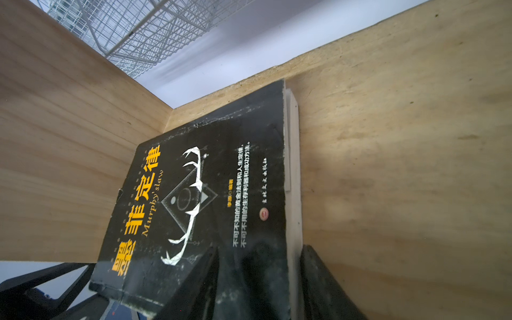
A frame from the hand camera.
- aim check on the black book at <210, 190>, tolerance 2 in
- yes
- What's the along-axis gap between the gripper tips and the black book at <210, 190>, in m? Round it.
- about 0.04 m
